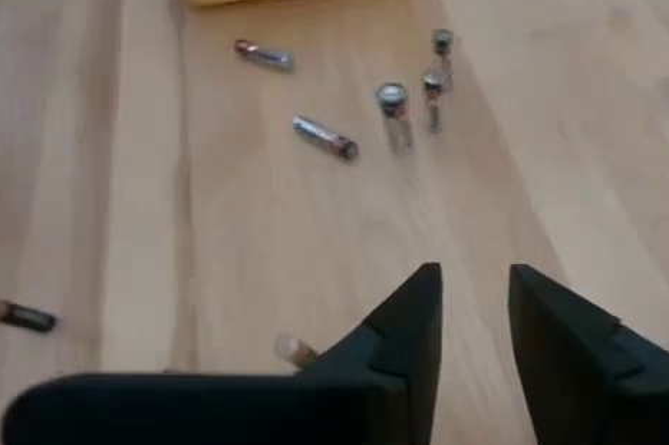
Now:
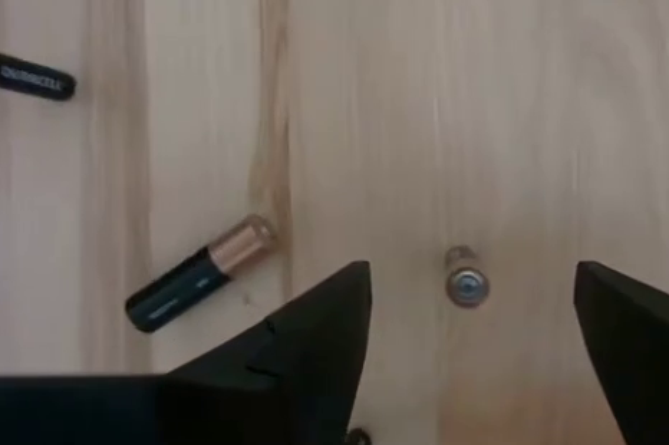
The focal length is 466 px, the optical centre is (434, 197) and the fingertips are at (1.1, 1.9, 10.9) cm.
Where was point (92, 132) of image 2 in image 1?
[64, 355]
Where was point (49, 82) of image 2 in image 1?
[40, 318]
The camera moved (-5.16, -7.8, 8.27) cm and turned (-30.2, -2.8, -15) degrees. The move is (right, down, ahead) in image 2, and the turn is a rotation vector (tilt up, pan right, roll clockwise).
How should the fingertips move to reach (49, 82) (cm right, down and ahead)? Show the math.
Match in image 1: (40, 318)
Lens distortion: small
With the camera's turn undone = (40, 318) rotated by (30.2, 2.8, 15) degrees = (69, -39)
Disparity in y = -39 − 82 = -121 px
Pixels from centre = -39 − 197 = -236 px
Depth = (focal length × move down − pixels from centre × move ahead) ÷ disparity = (466 × (-7.8) − (-236) × 8.27) ÷ (-121) = (-3634.8 − (-1951.72)) ÷ (-121) = -1683.08 ÷ (-121) = 13.9 cm
Right of the camera ≈ -11.7 cm
Down from the camera ≈ -3.5 cm
Offset = (right, down, depth) − fingertips = (-11.7, -3.5, 13.9) − (1.1, 1.9, 10.9) = (-12.8, -5.4, 3.0) cm
Between the fingers? no
